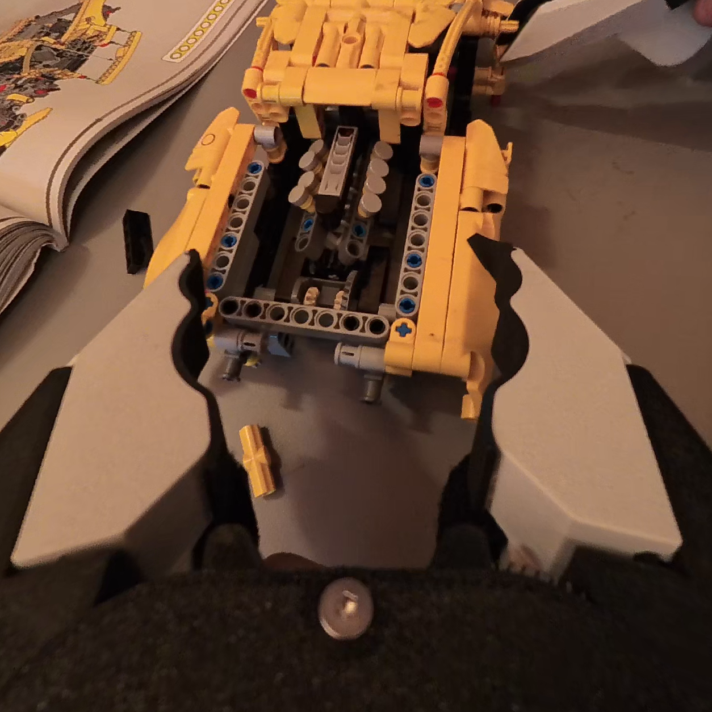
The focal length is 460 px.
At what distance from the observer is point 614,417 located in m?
0.079

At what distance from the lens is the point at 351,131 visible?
15.6 centimetres

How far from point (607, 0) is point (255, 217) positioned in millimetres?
148

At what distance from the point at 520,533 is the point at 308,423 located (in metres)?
0.110

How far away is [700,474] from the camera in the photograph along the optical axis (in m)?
0.072

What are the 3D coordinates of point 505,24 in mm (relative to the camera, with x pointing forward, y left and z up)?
(170, -62, 139)

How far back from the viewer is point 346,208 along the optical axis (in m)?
0.159

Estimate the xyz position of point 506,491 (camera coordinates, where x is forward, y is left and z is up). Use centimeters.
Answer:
(7.4, -2.3, -2.0)

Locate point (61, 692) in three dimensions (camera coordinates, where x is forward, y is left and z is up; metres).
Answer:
(0.049, 0.028, -0.031)

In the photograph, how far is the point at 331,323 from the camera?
147 mm

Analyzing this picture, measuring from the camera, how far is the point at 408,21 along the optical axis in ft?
0.473

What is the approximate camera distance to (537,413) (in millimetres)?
80

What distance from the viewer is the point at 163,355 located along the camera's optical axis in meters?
0.090

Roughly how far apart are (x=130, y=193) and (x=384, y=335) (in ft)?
0.549

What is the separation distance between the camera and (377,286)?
0.162 m
